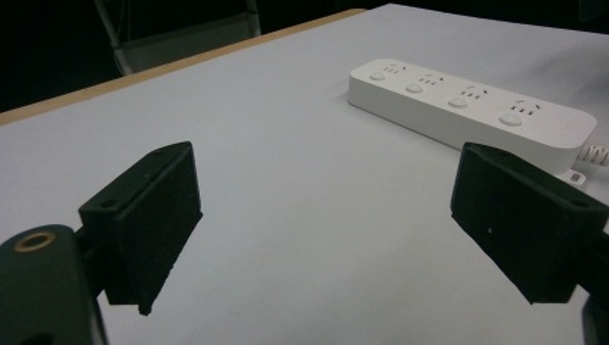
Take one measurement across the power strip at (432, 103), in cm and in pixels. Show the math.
Actual span ≈ 19.8 cm
Opposite edges: (350, 78), (581, 149)
Span in pixels = sqrt((581 - 350)^2 + (149 - 78)^2) = 242 px
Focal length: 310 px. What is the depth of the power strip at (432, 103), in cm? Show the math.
Depth = focal length * actual span / span in pixels = 310 * 19.8 / 242 = 25.4 cm
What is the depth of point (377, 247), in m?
0.20
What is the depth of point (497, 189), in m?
0.09
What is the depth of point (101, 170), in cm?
28.1
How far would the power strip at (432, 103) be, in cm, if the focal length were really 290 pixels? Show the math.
Depth = focal length * actual span / span in pixels = 290 * 19.8 / 242 = 23.7 cm
